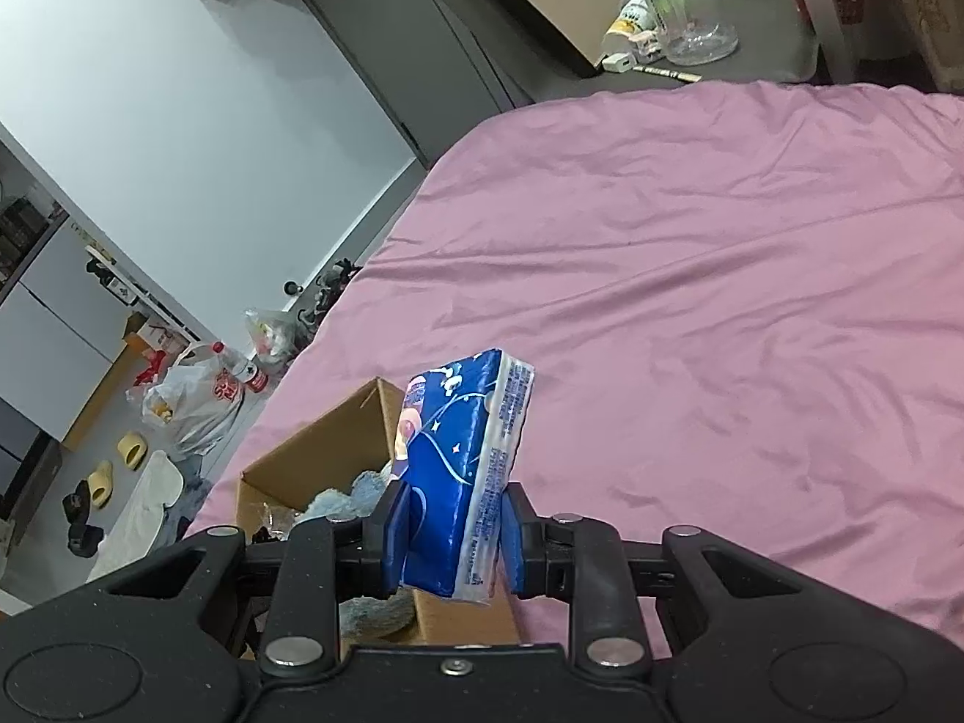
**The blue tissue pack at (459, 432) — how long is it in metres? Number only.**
0.060

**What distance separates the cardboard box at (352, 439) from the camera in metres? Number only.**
0.392

